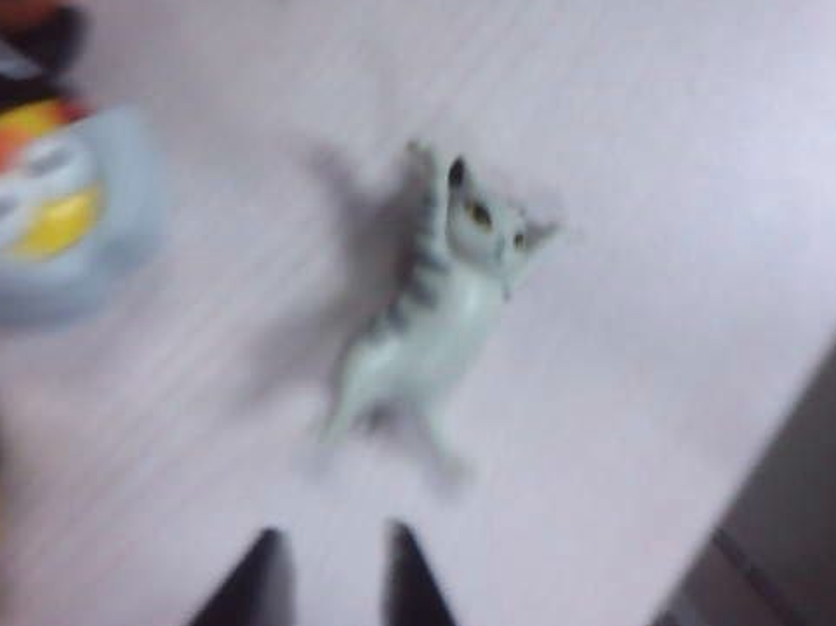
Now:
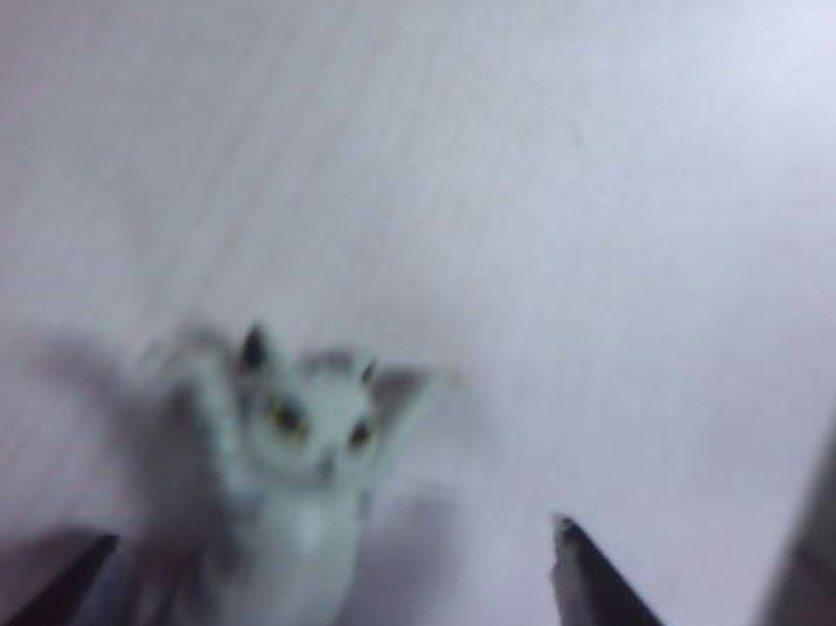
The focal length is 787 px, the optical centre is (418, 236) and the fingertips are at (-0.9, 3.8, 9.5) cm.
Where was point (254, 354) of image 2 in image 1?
[457, 175]
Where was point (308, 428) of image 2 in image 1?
[492, 221]
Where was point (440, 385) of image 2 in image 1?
[567, 235]
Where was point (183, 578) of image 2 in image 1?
[384, 307]
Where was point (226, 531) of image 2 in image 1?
[422, 280]
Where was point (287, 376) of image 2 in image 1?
[479, 190]
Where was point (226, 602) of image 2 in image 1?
[414, 323]
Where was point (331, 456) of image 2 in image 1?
[502, 243]
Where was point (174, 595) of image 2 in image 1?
[378, 313]
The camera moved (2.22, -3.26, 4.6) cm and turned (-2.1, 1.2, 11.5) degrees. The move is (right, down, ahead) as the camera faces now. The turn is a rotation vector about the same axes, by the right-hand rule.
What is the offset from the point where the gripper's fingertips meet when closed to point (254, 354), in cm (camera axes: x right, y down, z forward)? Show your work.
Same point in image 1: (457, 175)
Lens distortion: small
Corrected for the turn = (457, 175) rotated by (2.1, -1.2, -11.5) degrees = (425, 141)
Parallax in y = 141 - 354 = -213 px
Pixels from centre = 141 - 236 = -95 px
Depth = (focal length × move down - pixels from centre × move ahead) / parallax = (787 × (-3.26) - (-95) × 4.6) / (-213) = (-2565.62 - (-437)) / (-213) = -2128.62 / (-213) = 10.0 cm
Right of the camera = (x - centre x) × depth / focal length = (254 - 418) × 10.0 / 787 = -2.1 cm
Down from the camera = (y - centre y) × depth / focal length = (354 - 236) × 10.0 / 787 = 1.5 cm
Offset = (right, down, depth) - fingertips = (-2.1, 1.5, 10.0) - (-0.9, 3.8, 9.5) = (-1.2, -2.3, 0.5) cm
Is that point where the fingertips would close? no
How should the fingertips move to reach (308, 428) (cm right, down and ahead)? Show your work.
Same point in image 1: (492, 221)
Lens distortion: small
Corrected for the turn = (492, 221) rotated by (2.1, -1.2, -11.5) degrees = (468, 180)
Parallax in y = 180 - 428 = -248 px
Pixels from centre = 180 - 236 = -56 px
Depth = (focal length × move down - pixels from centre × move ahead) / parallax = (787 × (-3.26) - (-56) × 4.6) / (-248) = (-2565.62 - (-257.6)) / (-248) = -2308.02 / (-248) = 9.3 cm
Right of the camera = (x - centre x) × depth / focal length = (308 - 418) × 9.3 / 787 = -1.3 cm
Down from the camera = (y - centre y) × depth / focal length = (428 - 236) × 9.3 / 787 = 2.3 cm
Offset = (right, down, depth) - fingertips = (-1.3, 2.3, 9.3) - (-0.9, 3.8, 9.5) = (-0.4, -1.5, -0.2) cm
Is that point where the fingertips would close? maybe
